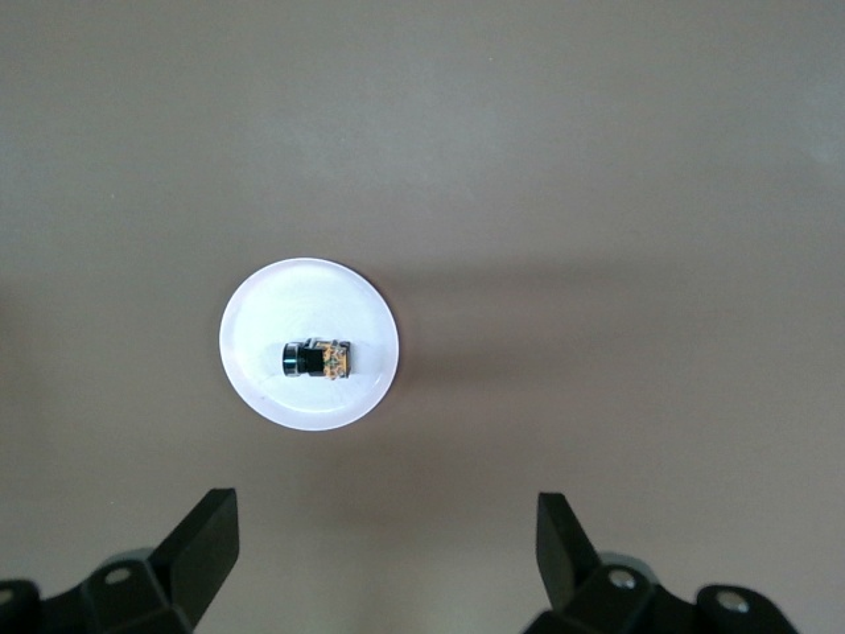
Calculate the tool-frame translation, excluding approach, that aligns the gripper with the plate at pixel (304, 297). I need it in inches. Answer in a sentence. The gripper should go 4.3 inches to the left and 1.5 inches up.
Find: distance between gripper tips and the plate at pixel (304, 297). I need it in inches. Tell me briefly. The plate sits 15.3 inches from the gripper's fingertips.
